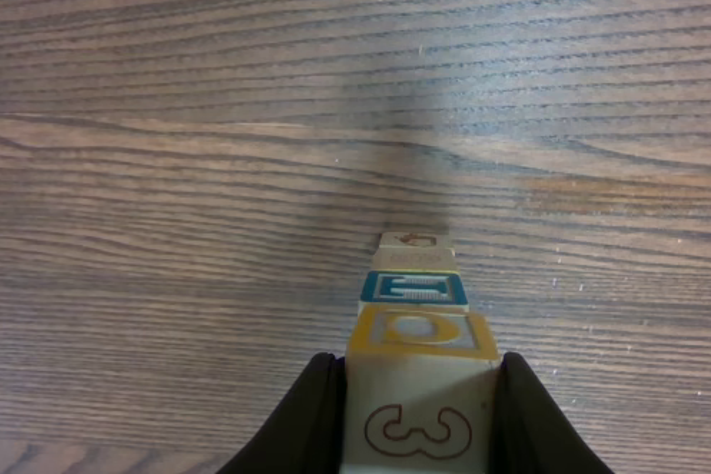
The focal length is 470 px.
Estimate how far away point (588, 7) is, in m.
0.196
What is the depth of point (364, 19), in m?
0.198
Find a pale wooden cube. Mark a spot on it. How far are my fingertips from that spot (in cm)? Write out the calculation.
Where the fingertips would meet: at (400, 381), depth ≈ 9.5 cm
Pale wooden cube: at (424, 358), depth ≈ 8.4 cm
Ahead = object depth - fingertip depth = 8.4 - 9.5 = -1.1 cm
Right of the fingertips ≈ 0.4 cm
Down from the fingertips ≈ -0.8 cm
Total distance = sqrt(ahead^2 + right^2 + down^2) = sqrt((-1.1)^2 + 0.4^2 + (-0.8)^2) = 1.4 cm
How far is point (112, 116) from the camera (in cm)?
20.6
